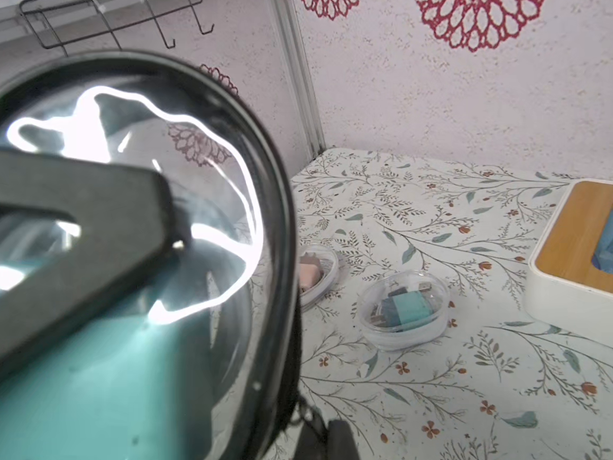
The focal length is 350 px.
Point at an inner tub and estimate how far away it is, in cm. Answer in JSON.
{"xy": [437, 309], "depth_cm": 37.6}
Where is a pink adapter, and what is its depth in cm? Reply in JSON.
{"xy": [310, 272], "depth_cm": 47.3}
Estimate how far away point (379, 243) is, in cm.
53.5
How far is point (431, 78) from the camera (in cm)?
63.4
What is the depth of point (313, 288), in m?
0.463
